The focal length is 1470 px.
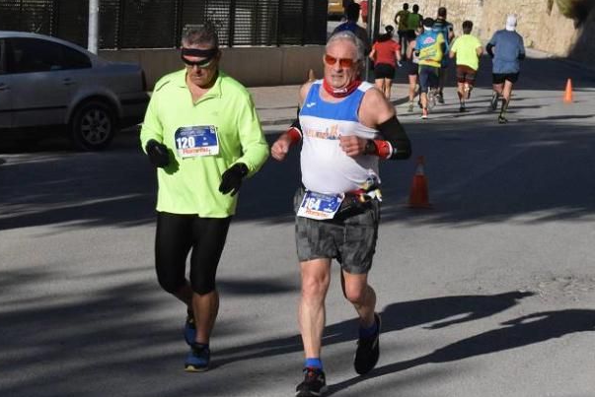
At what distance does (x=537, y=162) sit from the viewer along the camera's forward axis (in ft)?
63.8

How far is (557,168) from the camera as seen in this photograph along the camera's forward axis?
1879 centimetres

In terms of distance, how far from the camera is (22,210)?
13887 millimetres

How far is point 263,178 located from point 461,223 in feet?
11.6

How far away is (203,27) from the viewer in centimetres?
765

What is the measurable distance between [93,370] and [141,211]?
6365mm

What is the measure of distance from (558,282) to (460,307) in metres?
1.42

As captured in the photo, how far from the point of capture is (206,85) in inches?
300

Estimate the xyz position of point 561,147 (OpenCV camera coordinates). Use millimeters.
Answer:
(3891, -756, 21675)

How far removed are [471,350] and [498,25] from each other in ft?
198

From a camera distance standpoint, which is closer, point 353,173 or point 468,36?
point 353,173

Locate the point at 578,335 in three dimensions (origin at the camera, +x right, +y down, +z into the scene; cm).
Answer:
(178, 87, 936)

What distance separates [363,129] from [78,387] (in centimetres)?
195

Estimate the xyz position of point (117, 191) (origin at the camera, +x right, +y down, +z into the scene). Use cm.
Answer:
(-190, -7, 1543)

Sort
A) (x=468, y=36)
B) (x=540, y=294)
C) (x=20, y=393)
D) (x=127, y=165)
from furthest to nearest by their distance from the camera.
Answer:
(x=468, y=36), (x=127, y=165), (x=540, y=294), (x=20, y=393)

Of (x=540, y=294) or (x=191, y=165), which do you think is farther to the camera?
(x=540, y=294)

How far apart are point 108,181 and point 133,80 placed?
3869 millimetres

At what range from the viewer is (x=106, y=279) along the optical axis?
34.5 feet

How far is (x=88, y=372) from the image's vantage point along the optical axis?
7748 millimetres

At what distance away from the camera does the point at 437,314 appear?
9795 millimetres

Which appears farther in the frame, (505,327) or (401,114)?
(401,114)

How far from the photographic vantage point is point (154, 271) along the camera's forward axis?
11.0 meters

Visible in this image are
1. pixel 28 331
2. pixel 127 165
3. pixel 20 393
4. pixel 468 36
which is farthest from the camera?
pixel 468 36
